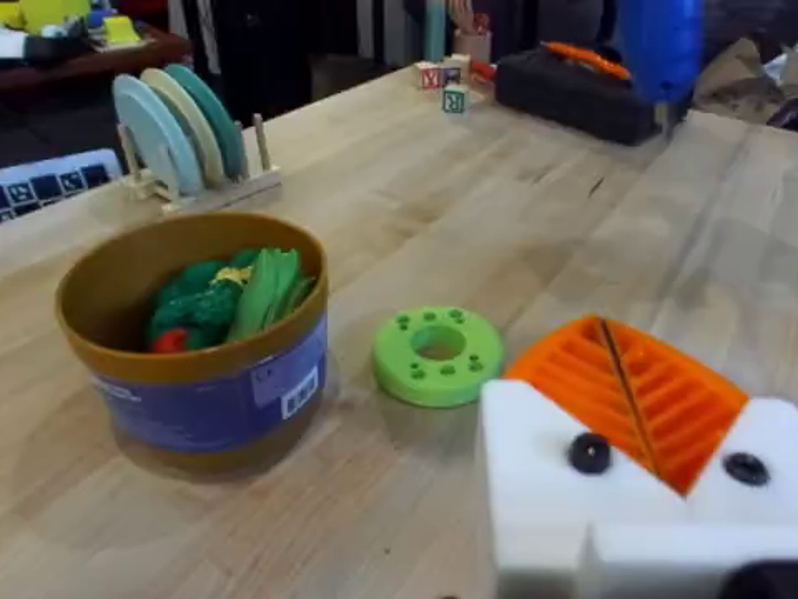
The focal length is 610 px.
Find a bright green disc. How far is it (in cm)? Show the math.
Location: (436, 350)
Endpoints: (373, 356), (502, 356)
Span in pixels = 502 - 373 = 129 px
True span: about 8.7 cm
Depth = focal length * true span / span in pixels = 610 * 8.7 / 129 = 41.1 cm
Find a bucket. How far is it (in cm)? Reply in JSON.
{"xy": [211, 406], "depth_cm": 29.8}
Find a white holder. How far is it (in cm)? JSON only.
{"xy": [148, 185], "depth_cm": 59.7}
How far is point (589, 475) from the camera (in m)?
0.109
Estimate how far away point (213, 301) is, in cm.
32.2
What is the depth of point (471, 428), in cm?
37.8
